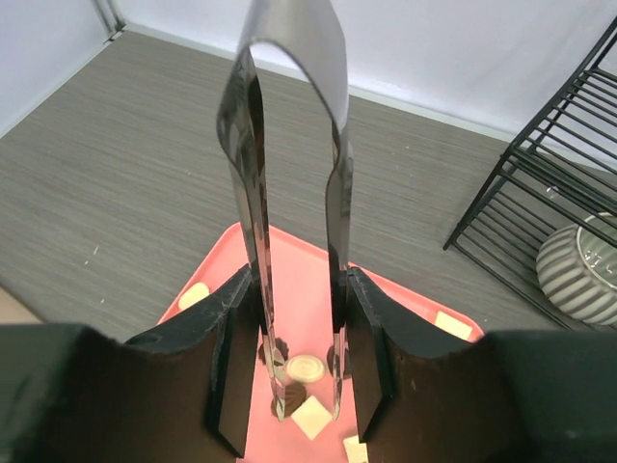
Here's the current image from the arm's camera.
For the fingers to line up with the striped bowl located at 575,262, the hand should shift nine inches right.
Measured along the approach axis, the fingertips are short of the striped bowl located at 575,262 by four inches.
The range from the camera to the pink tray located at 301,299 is sixteen inches.
